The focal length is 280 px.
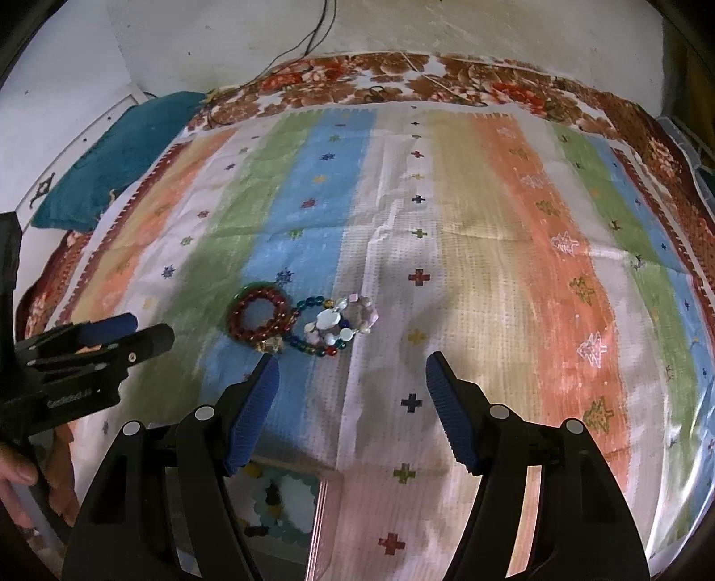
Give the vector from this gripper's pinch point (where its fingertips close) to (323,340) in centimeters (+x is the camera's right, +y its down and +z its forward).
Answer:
(-3.1, 0.6, 11.1)

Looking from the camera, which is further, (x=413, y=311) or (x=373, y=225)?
(x=373, y=225)

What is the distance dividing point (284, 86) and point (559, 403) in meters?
0.945

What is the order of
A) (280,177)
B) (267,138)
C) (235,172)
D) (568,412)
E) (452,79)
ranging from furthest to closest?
(452,79), (267,138), (235,172), (280,177), (568,412)

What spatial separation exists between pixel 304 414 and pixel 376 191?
0.898 feet

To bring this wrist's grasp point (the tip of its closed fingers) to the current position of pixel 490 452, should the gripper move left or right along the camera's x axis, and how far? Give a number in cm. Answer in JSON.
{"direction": "right", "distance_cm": 3.8}

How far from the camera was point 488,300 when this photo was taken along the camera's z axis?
23.7 centimetres

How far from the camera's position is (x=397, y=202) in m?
0.322

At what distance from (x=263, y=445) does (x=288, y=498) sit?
2.05 inches

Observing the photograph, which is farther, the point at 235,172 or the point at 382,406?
the point at 235,172

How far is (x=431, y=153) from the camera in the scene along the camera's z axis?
1.233ft

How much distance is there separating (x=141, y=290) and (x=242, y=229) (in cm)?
17.9

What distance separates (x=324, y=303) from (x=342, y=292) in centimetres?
2.0

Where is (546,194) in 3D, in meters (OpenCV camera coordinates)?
(0.280, -0.144, 0.315)

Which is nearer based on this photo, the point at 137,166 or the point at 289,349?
the point at 289,349

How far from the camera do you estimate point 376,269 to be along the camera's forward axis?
0.272 meters

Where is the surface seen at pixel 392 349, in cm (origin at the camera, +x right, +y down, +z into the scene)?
(3.0, 4.8, 22.9)

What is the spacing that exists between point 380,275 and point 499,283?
0.391 ft

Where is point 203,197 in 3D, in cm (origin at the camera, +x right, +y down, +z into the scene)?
(-26.5, -16.4, 40.4)

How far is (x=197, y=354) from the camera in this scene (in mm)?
249

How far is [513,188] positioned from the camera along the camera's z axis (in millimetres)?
321

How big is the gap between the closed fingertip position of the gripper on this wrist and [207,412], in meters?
0.075

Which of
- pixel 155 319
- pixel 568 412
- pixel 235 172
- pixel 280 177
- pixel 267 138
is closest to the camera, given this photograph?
pixel 568 412

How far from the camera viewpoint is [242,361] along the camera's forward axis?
0.243m

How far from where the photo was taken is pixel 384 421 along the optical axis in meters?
0.196

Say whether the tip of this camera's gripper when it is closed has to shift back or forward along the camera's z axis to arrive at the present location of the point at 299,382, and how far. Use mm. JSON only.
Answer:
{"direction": "forward", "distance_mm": 96}

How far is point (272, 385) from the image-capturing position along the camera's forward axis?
108 mm
